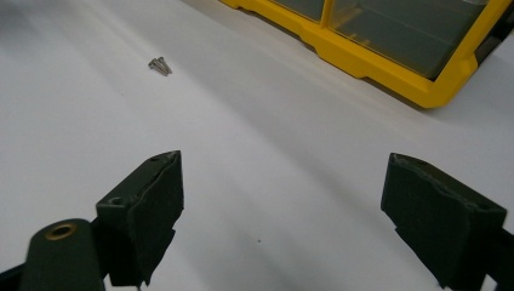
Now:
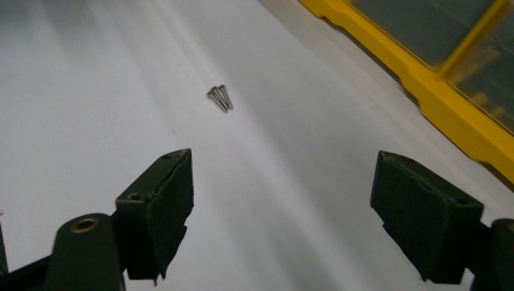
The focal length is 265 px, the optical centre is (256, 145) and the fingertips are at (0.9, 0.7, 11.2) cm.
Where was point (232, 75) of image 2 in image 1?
[169, 50]
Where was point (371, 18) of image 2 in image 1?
out of view
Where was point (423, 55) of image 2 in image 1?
[309, 14]
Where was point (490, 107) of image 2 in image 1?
[360, 40]
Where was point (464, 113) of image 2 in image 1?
[345, 46]
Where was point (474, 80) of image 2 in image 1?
[347, 26]
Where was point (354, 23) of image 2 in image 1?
[260, 4]
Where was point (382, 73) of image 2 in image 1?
[287, 37]
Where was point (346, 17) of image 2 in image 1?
[254, 2]
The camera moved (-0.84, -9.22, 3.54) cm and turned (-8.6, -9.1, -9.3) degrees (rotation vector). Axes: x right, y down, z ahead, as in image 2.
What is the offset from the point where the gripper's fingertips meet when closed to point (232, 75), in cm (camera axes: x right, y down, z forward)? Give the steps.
In image 1: (169, 50)
Lens distortion: small
Corrected for the turn = (169, 50) rotated by (8.6, 9.1, 9.3) degrees = (229, -4)
Disparity in y = -4 - 75 = -79 px
Pixels from centre = -4 - 145 = -149 px
Depth = (focal length × move down - pixels from centre × move ahead) / disparity = (265 × (-9.22) - (-149) × 3.54) / (-79) = (-2443.3 - (-527.46)) / (-79) = -1915.84 / (-79) = 24.3 cm
Right of the camera = (x - centre x) × depth / focal length = (232 - 256) × 24.3 / 265 = -2.2 cm
Down from the camera = (y - centre y) × depth / focal length = (75 - 145) × 24.3 / 265 = -6.4 cm
Offset = (right, down, depth) - fingertips = (-2.2, -6.4, 24.3) - (0.9, 0.7, 11.2) = (-3.1, -7.1, 13.1) cm
Between the fingers? no
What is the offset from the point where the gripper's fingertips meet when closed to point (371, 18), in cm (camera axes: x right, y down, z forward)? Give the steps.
In image 1: out of view, so can't triangulate
Depth ≈ 23.4 cm
Right of the camera ≈ 10.3 cm
Down from the camera ≈ -11.3 cm
Offset = (right, down, depth) - fingertips = (10.3, -11.3, 23.4) - (0.9, 0.7, 11.2) = (9.4, -12.0, 12.2) cm
Between the fingers? no
